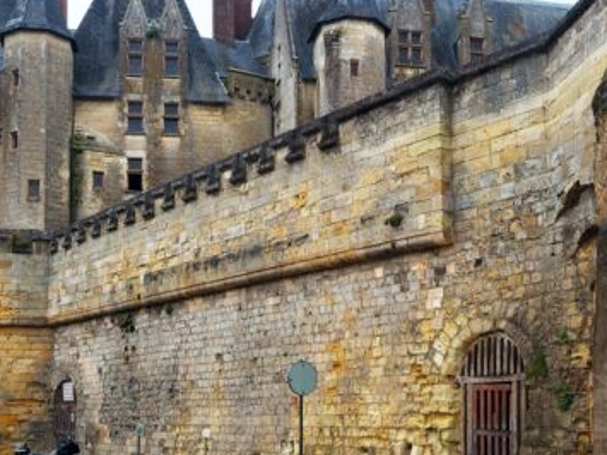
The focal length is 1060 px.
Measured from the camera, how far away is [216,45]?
38.7m

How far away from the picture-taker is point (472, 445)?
14.3 m

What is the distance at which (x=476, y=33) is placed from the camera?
118 feet

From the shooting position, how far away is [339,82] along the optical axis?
32027 mm

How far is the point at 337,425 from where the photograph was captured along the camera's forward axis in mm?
16570

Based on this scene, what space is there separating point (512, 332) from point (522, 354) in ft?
1.16

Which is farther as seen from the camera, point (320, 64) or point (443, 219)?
point (320, 64)

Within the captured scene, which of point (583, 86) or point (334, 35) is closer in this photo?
point (583, 86)

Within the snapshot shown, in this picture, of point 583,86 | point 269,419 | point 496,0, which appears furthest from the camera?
point 496,0

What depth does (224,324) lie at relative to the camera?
20.5 metres

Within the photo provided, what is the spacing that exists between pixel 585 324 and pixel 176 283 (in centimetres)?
1133

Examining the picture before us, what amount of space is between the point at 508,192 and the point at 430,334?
2415 mm

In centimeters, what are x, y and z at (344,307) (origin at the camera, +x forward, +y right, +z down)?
(1700, 66, 128)

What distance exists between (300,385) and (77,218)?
20.9m

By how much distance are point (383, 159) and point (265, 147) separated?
3.67 metres

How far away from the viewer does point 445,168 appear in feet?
49.7

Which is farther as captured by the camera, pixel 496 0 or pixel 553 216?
pixel 496 0

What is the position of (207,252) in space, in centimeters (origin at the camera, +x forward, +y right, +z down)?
(2117, -191, 49)

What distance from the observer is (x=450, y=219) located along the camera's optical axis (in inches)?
592

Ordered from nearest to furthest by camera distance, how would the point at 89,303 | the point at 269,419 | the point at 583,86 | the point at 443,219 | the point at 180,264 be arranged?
the point at 583,86, the point at 443,219, the point at 269,419, the point at 180,264, the point at 89,303

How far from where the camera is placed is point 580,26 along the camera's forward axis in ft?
42.3

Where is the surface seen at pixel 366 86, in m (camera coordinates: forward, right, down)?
(32.25, 1.94, -4.33)

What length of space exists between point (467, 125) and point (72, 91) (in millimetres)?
22319
